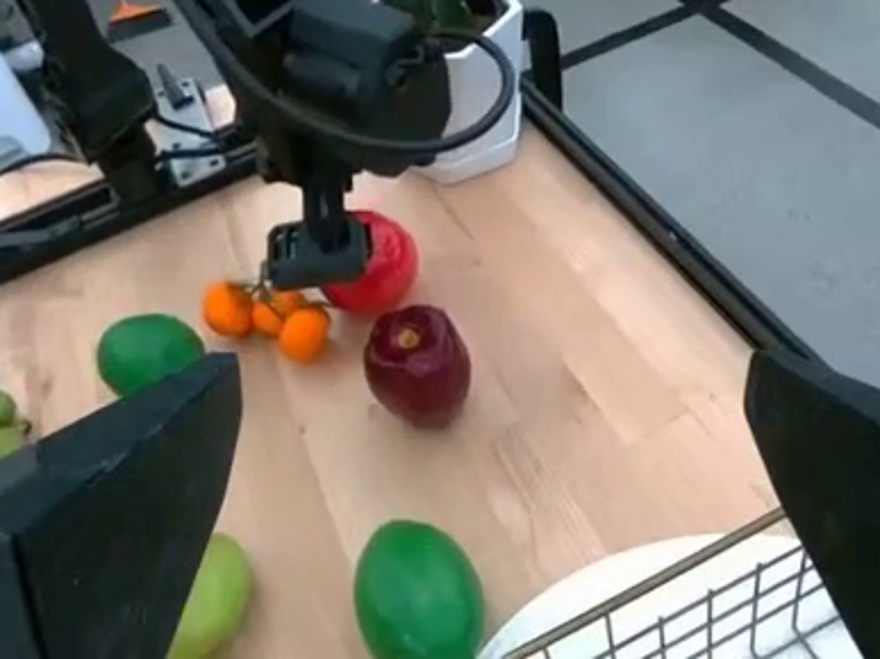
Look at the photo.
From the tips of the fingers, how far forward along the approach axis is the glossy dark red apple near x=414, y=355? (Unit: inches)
approximately 12.1 inches
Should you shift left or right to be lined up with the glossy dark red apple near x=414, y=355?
left
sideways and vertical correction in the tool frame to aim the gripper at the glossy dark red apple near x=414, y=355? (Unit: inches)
left: 0.6 inches, down: 6.4 inches
